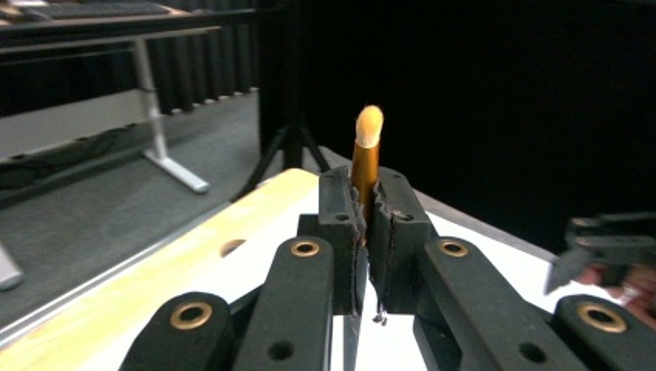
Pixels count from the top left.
slim gold-ferruled brush position in the image:
(367, 155)
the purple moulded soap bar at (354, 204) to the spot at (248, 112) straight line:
not in view
far object the spot at (99, 78) vs the spot at (613, 170):
the spot at (99, 78)
